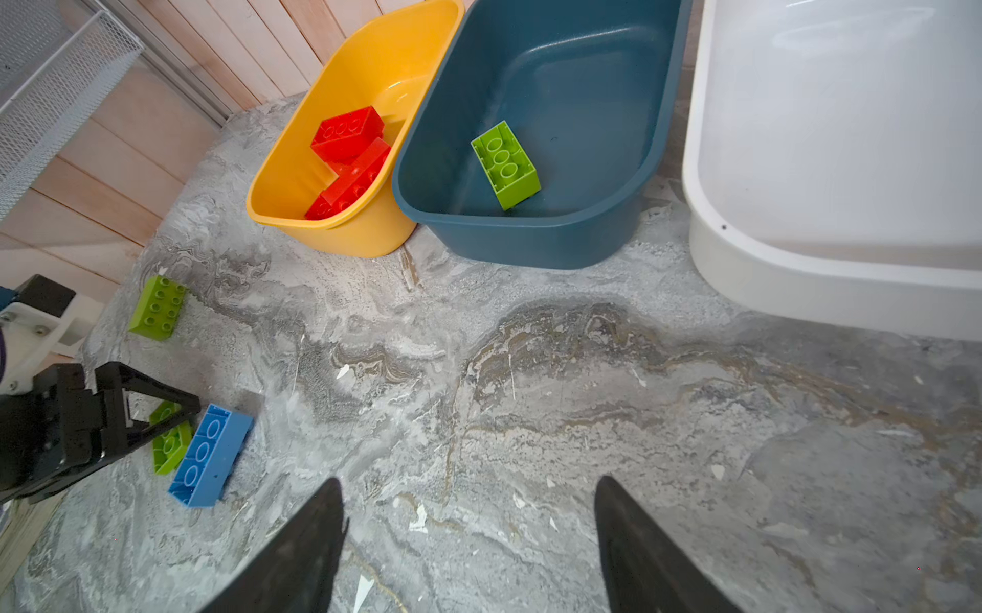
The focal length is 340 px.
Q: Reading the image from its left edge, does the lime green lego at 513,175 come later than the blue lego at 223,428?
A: Yes
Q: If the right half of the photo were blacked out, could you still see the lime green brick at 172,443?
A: Yes
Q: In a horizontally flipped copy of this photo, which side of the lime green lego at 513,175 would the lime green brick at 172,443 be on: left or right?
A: Right
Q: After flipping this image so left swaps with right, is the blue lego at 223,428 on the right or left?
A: Right
